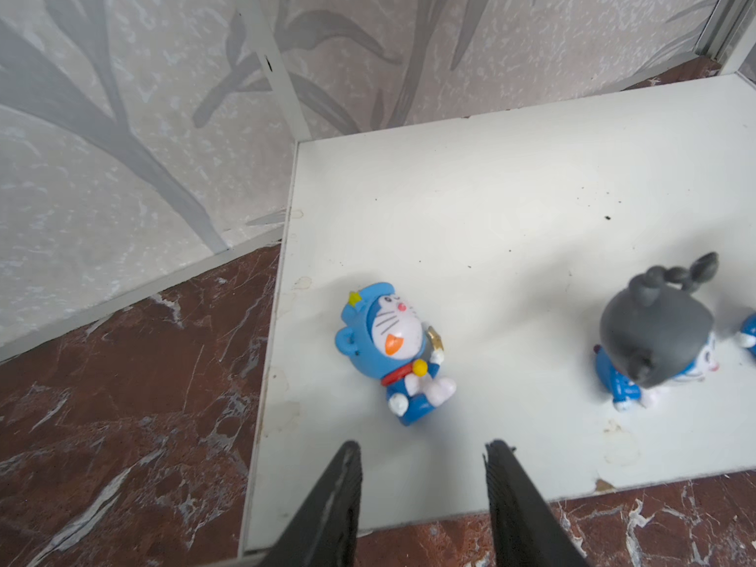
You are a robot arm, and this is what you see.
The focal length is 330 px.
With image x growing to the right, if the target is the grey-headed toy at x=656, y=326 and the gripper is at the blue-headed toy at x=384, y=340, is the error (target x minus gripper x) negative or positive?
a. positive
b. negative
a.
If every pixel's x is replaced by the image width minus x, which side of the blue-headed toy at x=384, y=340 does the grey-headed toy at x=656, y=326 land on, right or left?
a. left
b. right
a.
